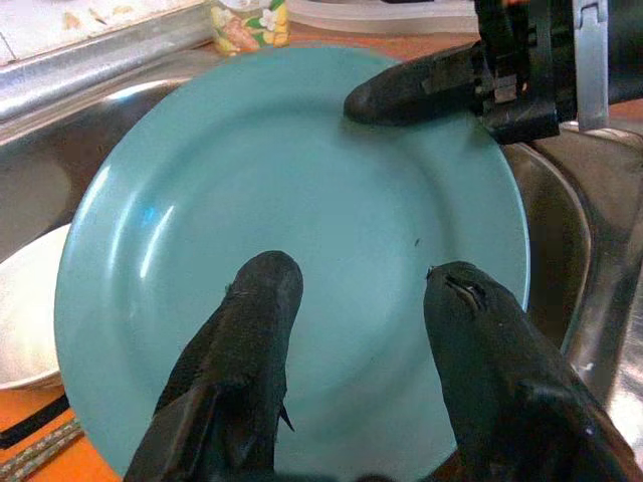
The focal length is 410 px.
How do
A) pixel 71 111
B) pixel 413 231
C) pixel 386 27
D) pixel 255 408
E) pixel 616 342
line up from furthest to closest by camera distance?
1. pixel 386 27
2. pixel 71 111
3. pixel 413 231
4. pixel 616 342
5. pixel 255 408

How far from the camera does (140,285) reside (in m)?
0.23

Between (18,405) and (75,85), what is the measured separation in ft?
0.87

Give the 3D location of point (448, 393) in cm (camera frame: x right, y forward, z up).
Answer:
(2.5, 8.2, -3.0)

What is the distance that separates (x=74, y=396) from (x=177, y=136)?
145 mm

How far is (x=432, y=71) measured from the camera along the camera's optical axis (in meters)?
0.17

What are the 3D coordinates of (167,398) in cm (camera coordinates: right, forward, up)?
(-2.4, 6.0, -2.3)

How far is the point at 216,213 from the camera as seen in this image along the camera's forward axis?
0.23 metres

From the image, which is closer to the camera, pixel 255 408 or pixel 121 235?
pixel 255 408

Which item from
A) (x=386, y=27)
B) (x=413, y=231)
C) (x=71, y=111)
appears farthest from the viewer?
(x=386, y=27)

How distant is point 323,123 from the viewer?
21.3cm

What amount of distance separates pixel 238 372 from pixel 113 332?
0.588ft

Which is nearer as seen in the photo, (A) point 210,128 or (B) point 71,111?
(A) point 210,128

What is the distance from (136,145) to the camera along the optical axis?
0.24 meters

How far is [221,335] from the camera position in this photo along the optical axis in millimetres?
67

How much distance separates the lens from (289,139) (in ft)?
0.73

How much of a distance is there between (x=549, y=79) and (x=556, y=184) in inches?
2.77

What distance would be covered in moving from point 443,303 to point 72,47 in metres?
0.45

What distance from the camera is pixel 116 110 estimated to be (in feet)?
1.15

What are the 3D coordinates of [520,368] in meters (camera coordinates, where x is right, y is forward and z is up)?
(0.030, 0.061, -0.019)

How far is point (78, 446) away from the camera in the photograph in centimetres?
25.2

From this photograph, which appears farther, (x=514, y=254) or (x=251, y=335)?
(x=514, y=254)

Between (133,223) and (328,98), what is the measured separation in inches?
5.11
